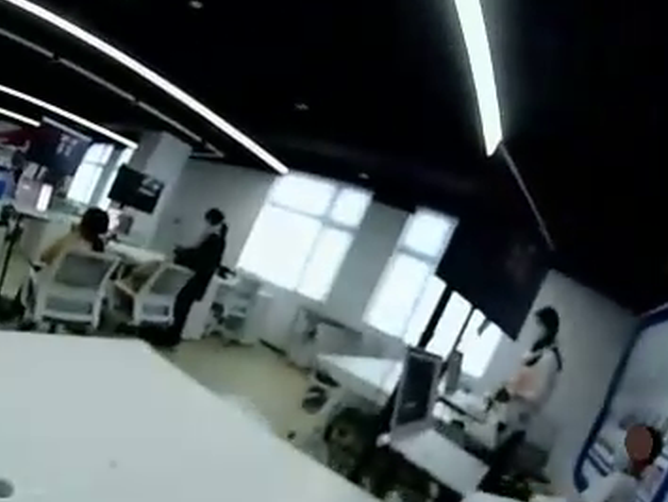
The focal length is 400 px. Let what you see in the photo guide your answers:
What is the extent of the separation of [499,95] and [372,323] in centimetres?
317.1

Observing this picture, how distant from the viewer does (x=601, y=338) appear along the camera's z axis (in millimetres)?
3519

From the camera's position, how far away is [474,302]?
93.3 cm

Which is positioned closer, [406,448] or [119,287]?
[406,448]

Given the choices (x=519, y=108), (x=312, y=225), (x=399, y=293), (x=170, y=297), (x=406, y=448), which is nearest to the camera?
(x=406, y=448)

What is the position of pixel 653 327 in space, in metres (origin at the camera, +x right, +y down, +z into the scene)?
(3.064, 0.516, 2.898)

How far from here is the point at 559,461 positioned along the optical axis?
10.516 ft

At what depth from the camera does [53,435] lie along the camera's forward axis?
19.74 inches

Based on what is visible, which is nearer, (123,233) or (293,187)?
(123,233)

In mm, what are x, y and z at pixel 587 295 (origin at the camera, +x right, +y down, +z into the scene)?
(2778, 336, 3759)

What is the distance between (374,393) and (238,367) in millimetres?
2050

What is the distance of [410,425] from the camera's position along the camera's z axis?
0.974 meters

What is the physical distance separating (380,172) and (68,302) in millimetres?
3232

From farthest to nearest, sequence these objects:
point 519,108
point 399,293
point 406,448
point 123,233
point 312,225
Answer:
point 312,225, point 399,293, point 123,233, point 519,108, point 406,448

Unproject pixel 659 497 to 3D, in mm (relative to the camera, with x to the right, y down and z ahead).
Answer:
(1863, 1235, 1359)

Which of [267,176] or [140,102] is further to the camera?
[267,176]

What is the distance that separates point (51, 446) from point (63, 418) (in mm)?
101

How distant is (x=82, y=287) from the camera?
7.095ft

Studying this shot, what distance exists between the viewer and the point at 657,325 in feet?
9.191

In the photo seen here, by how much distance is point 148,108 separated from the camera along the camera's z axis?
4776mm

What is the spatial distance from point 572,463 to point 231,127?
5.171 metres

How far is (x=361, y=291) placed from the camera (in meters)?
4.742

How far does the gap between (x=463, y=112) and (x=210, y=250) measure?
7.937 feet
